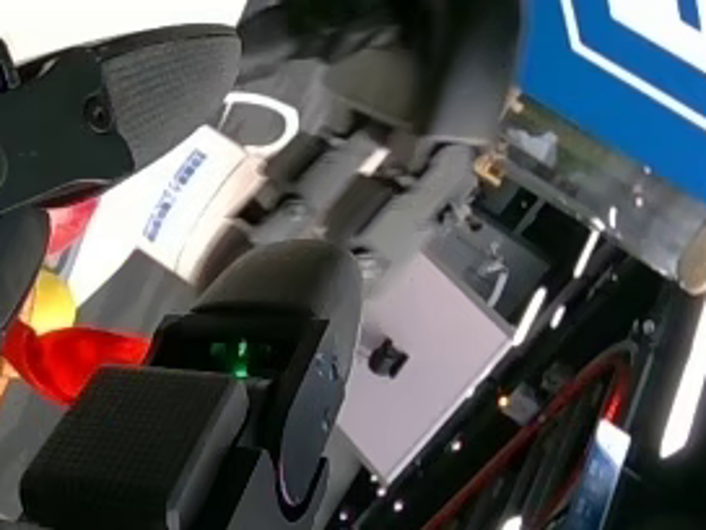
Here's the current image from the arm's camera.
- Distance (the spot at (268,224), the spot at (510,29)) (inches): 4.2
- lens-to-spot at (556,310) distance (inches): 208.5
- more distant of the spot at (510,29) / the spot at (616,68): spot at (616,68)
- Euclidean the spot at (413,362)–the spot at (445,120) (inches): 53.5
